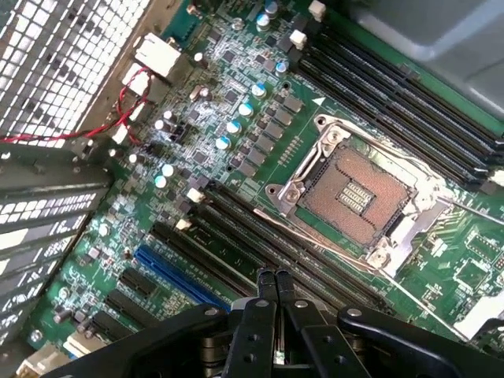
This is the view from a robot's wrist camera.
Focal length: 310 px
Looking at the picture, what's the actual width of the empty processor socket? approximately 5.8cm
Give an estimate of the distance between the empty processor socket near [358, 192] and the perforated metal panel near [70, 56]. approximately 17.9cm
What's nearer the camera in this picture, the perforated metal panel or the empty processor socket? the perforated metal panel
